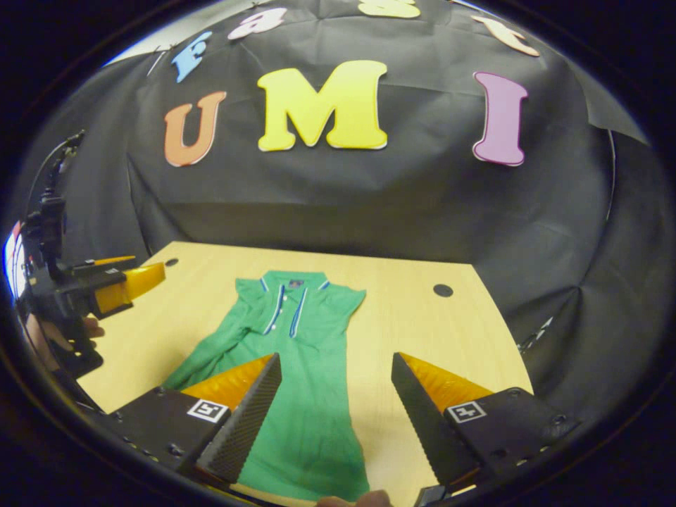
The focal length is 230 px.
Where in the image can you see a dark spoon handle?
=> no dark spoon handle in this image
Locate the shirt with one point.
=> (302,394)
